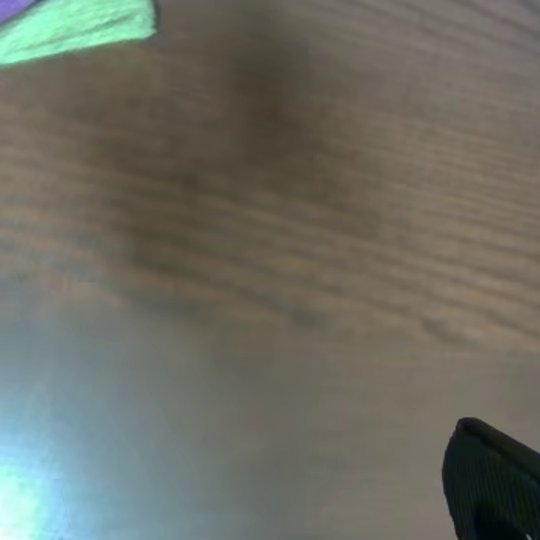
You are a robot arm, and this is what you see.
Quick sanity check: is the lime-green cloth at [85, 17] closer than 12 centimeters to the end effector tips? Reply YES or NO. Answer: NO
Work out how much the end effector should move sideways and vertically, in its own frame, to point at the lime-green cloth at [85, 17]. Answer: left 6.5 centimeters and up 7.4 centimeters
